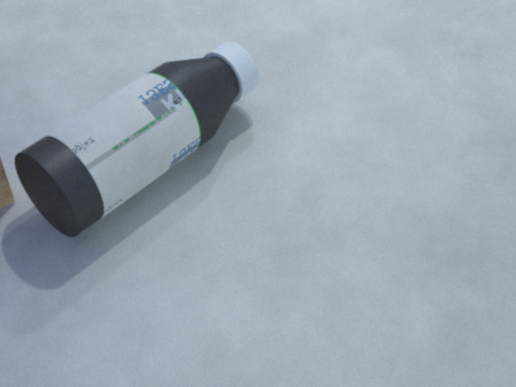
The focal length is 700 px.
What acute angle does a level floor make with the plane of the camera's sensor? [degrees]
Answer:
43°.
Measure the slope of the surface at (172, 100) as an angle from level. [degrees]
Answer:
31°.
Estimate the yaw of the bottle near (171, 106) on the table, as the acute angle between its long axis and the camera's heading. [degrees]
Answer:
39°.
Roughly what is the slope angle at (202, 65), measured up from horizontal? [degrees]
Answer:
22°.
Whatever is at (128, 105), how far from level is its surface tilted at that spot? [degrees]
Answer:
5°.
